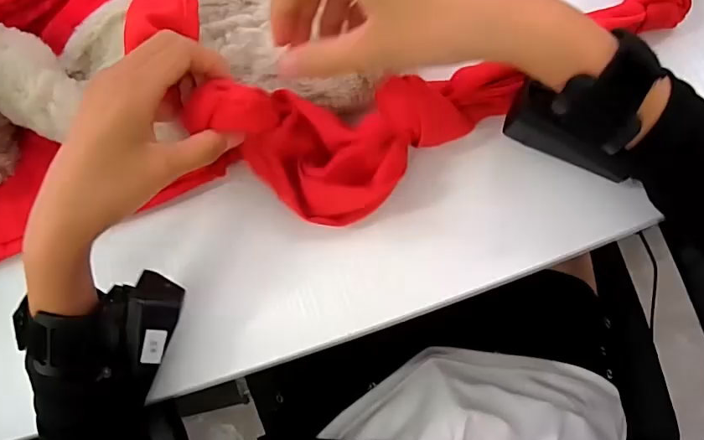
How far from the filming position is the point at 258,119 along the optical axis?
10.89 inches

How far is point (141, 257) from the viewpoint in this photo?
0.318m

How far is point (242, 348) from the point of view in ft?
0.971

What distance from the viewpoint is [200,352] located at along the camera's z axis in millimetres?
300

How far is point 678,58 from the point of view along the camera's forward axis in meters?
0.265

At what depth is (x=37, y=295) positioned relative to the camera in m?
0.223

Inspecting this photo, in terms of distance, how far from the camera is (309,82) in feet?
0.943

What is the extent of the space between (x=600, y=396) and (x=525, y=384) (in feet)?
0.235

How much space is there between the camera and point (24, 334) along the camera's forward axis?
0.731 ft

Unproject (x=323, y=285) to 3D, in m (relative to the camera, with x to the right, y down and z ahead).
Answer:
(-0.017, 0.037, 0.295)

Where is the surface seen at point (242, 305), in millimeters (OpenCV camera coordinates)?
(-66, 50, 302)

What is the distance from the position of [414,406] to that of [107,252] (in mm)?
240

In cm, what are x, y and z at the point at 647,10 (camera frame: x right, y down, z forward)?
(17.3, -12.9, 25.3)

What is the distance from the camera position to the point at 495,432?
31.4 centimetres
